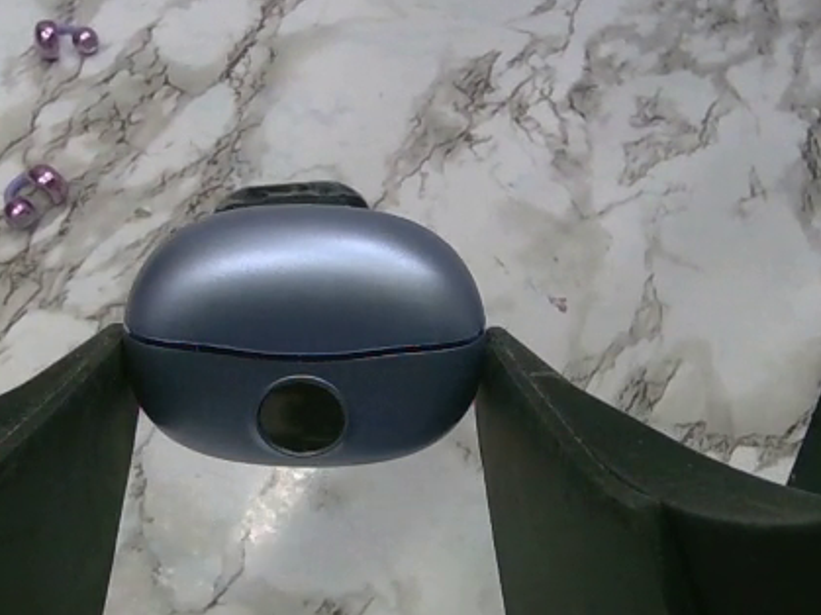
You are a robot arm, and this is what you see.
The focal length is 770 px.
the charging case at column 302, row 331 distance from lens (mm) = 123
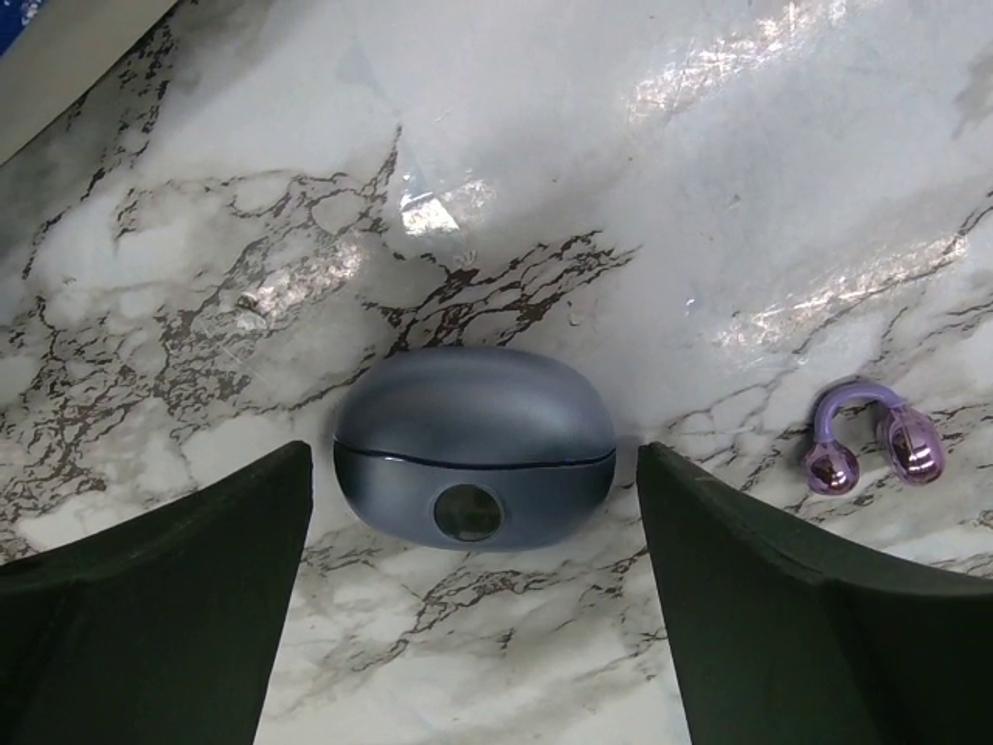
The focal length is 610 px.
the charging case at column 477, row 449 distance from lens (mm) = 126
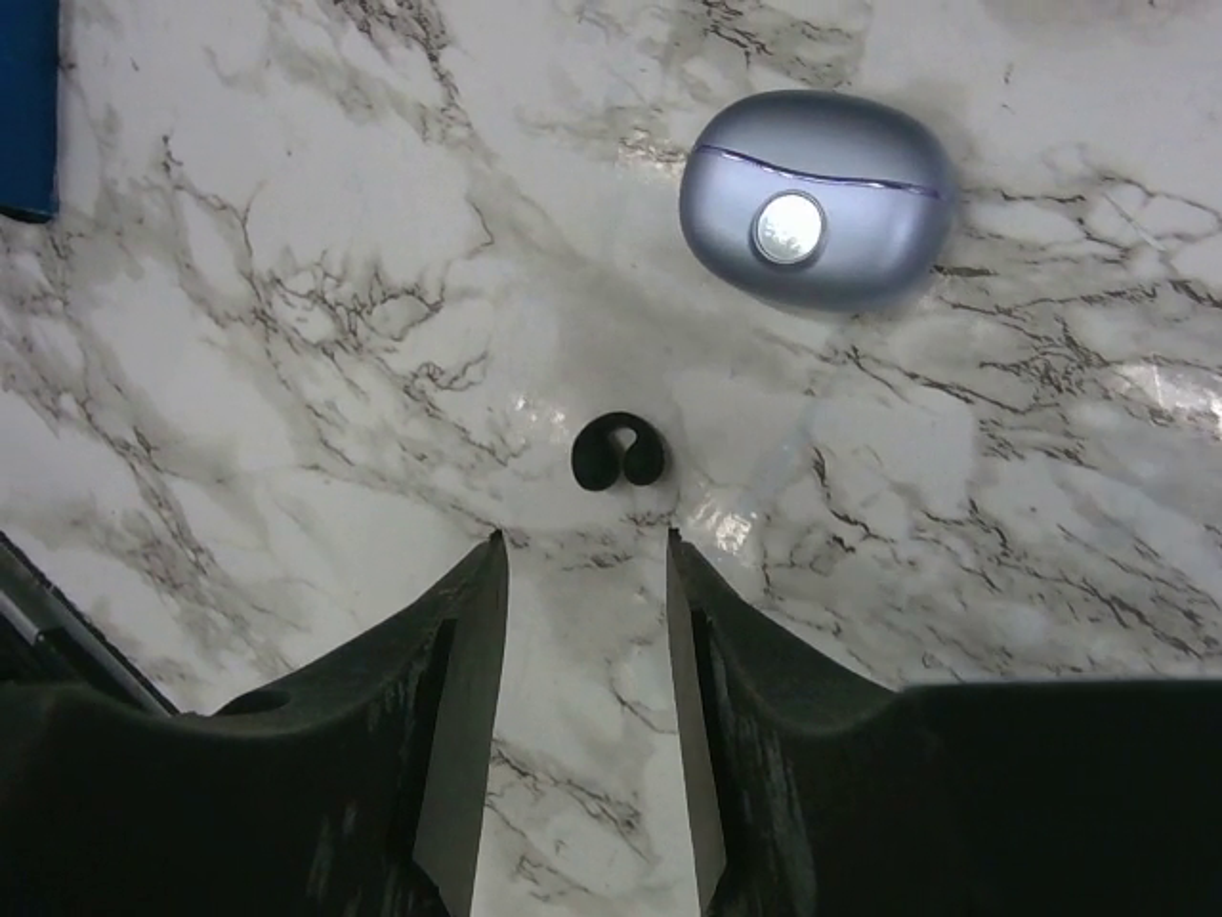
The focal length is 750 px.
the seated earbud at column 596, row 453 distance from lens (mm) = 216
